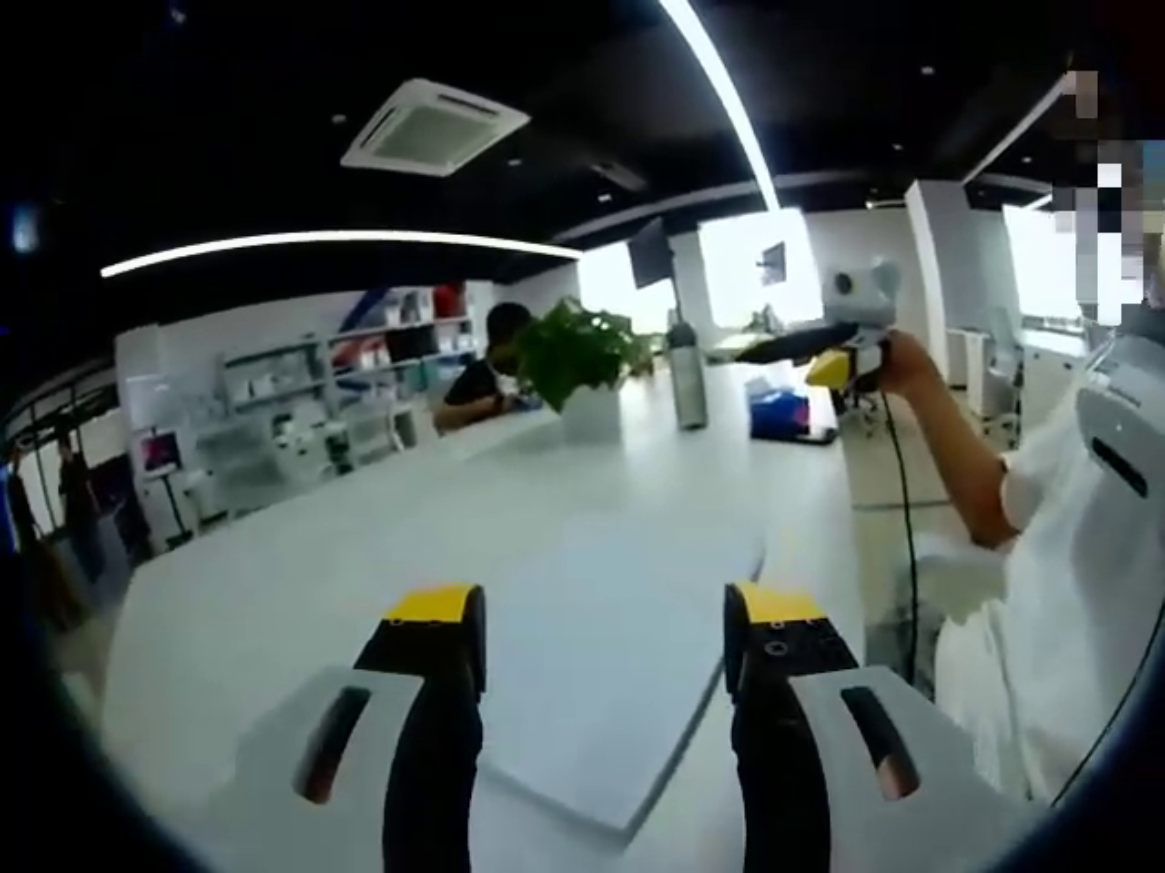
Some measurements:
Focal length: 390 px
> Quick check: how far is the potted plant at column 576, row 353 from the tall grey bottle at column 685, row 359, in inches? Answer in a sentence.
The real-world distance between the potted plant at column 576, row 353 and the tall grey bottle at column 685, row 359 is approximately 9.4in.
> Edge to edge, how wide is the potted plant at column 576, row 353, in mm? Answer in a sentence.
The true width of the potted plant at column 576, row 353 is 242mm.
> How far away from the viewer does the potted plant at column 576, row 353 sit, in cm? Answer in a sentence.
In this image, the depth of the potted plant at column 576, row 353 is roughly 83.4cm.
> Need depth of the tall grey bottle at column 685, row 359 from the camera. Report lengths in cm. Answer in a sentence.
Looking through the camera, the tall grey bottle at column 685, row 359 is about 81.6cm away.
